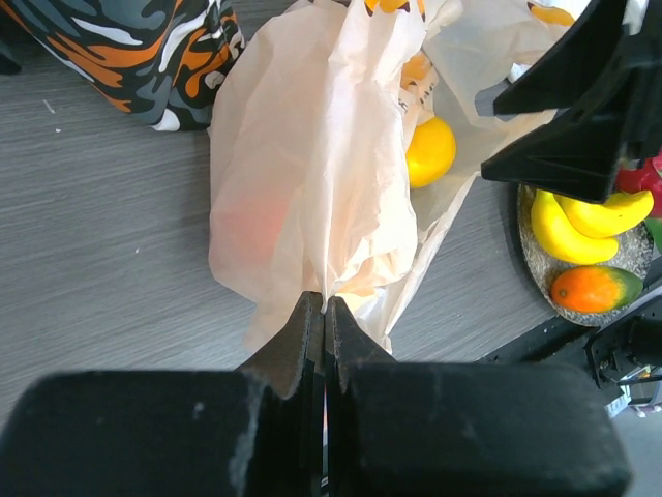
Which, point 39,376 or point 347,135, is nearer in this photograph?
point 347,135

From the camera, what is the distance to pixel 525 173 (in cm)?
27.3

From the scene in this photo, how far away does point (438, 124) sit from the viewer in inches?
14.17

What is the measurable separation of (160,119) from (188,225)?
0.288ft

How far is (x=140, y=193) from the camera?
31.3cm

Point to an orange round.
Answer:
(253, 223)

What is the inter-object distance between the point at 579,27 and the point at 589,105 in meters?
0.09

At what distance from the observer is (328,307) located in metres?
0.13

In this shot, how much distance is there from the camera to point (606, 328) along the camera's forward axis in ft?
1.81

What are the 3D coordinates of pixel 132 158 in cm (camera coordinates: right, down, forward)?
(-15.4, -7.1, 31.2)

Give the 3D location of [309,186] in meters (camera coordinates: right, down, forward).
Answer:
(-0.009, -0.025, 0.160)

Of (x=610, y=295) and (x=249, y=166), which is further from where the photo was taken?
(x=610, y=295)

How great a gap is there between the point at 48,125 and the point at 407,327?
13.80 inches

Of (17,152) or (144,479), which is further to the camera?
(17,152)

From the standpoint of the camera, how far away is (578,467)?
0.097ft

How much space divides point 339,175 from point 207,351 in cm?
22.8

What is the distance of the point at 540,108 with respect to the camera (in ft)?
1.02

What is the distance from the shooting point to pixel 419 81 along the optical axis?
0.33 meters
